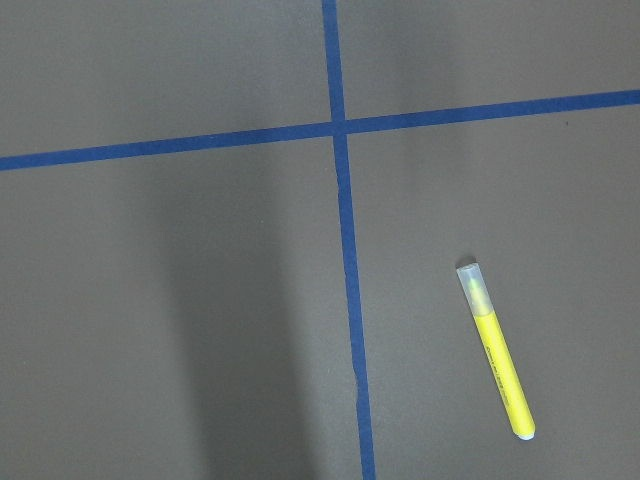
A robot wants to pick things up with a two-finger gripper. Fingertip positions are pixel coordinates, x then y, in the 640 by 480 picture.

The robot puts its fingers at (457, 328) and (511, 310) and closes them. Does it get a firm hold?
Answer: Yes

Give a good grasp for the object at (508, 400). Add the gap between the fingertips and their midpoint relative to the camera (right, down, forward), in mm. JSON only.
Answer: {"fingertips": [[455, 353], [529, 327]], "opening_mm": 56, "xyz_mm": [127, 76, 340]}

